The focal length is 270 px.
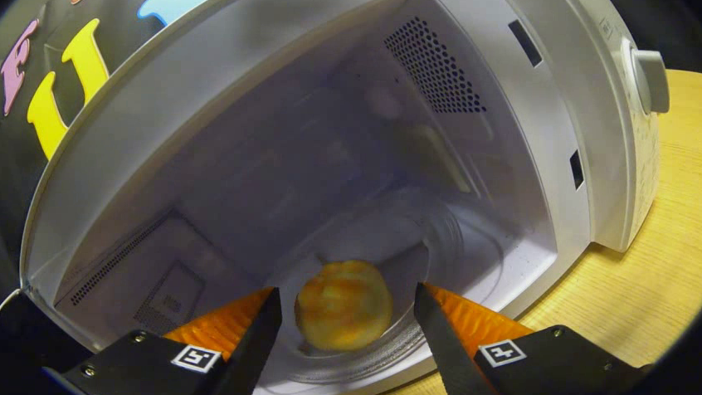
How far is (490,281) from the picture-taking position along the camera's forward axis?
14.5 centimetres

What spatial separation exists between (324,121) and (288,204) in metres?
0.115

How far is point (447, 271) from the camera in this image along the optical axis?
172mm

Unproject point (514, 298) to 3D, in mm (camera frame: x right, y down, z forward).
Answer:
(93, 68, 126)

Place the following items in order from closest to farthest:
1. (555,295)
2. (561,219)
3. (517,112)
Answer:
(517,112)
(561,219)
(555,295)

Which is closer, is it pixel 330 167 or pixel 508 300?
pixel 508 300

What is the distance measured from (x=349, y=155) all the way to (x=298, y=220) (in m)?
0.106

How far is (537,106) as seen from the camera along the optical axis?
0.284ft

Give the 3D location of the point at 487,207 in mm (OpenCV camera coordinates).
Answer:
(96, 9, 175)

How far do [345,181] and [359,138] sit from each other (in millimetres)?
58

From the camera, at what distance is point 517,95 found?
84mm

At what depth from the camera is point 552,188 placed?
10.5 cm

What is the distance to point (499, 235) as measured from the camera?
166 millimetres

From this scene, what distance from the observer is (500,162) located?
12.6cm

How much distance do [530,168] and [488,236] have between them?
81mm

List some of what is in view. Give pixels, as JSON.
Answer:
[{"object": "knob", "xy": [647, 80]}, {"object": "light wooden table", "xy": [681, 223]}, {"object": "glass turntable", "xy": [390, 239]}, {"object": "open microwave", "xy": [581, 81]}, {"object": "perforated vent panel", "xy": [433, 68]}]

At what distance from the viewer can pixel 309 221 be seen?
32.2cm
